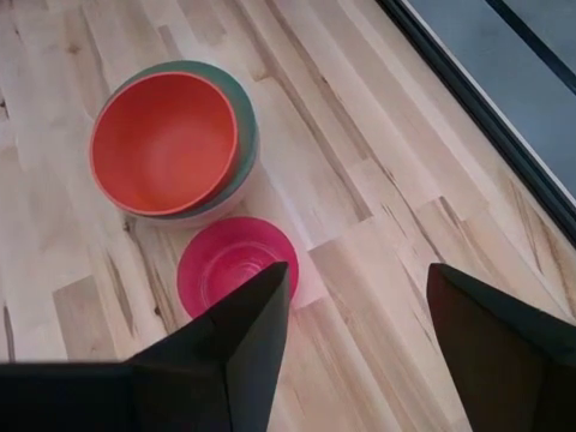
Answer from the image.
(1) Compute the depth of point x=420, y=151 in camera coordinates. [inches]
Solution: around 18.6 inches
(2) For this image, determine the depth of point x=478, y=250. [inches]
Solution: around 16.5 inches
(3) Q: distance between the small magenta bowl @ x=235, y=264 and point x=420, y=151, in inches?
Solution: around 10.3 inches
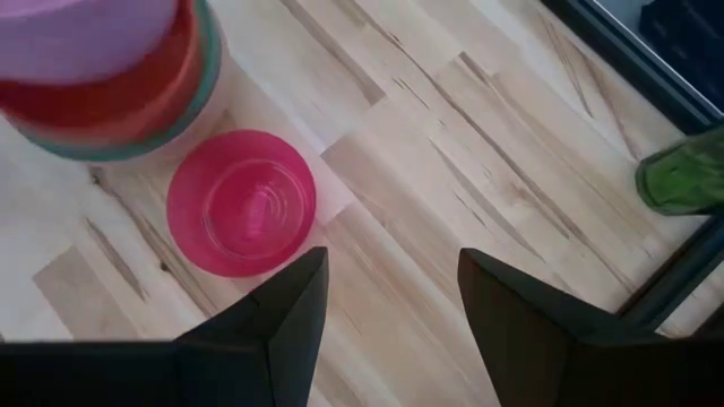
(4) Compute the depth of the magenta bowl @ x=240, y=201 in camera coordinates. [inches]
Solution: around 13.0 inches
(5) For this image, determine the depth of point x=645, y=251. [inches]
Solution: around 12.7 inches
(6) Q: distance between the magenta bowl @ x=240, y=201 and point x=356, y=127, in inches?
Solution: around 5.0 inches
